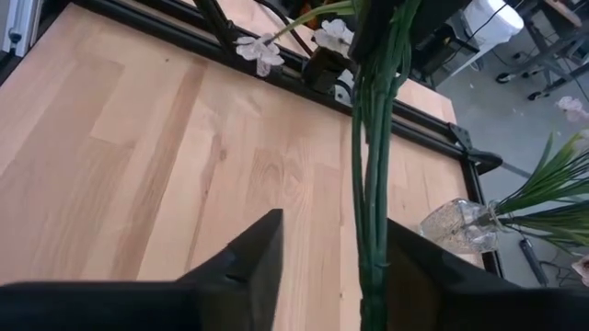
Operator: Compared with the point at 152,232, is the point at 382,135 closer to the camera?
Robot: Yes
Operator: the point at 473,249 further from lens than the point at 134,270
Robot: Yes
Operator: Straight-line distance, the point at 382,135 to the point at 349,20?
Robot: Approx. 34.3cm
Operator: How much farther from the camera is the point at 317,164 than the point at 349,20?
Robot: Approx. 7.2cm
